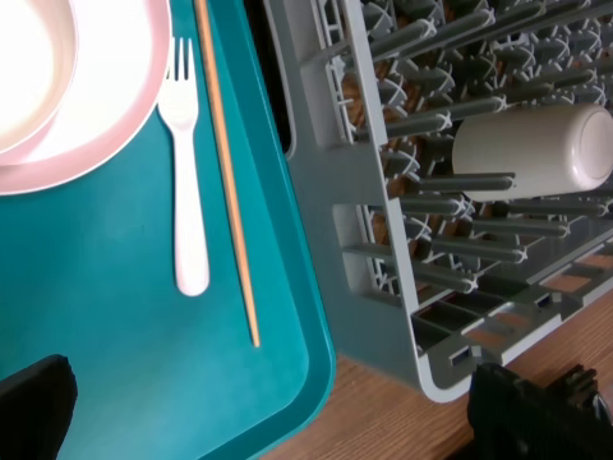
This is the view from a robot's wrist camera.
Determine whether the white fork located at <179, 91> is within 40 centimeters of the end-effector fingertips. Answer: yes
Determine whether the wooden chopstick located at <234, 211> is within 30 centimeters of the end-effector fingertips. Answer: yes
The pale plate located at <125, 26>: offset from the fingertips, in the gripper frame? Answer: 8.6 centimeters left, 7.4 centimeters up and 19.8 centimeters forward
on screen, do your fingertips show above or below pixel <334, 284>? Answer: below
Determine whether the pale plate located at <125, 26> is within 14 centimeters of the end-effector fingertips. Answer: no
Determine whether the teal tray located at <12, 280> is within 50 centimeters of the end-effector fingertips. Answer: yes
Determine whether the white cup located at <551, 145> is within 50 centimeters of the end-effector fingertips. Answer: yes
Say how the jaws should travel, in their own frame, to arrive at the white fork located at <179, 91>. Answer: 5.8 centimeters left, 3.7 centimeters up and 19.8 centimeters forward
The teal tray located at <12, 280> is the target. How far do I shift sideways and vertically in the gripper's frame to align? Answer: 14.6 centimeters left and 5.5 centimeters down
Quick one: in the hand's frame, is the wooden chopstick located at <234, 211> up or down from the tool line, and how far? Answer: 4.0 centimeters down
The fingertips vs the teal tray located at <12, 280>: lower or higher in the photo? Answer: lower
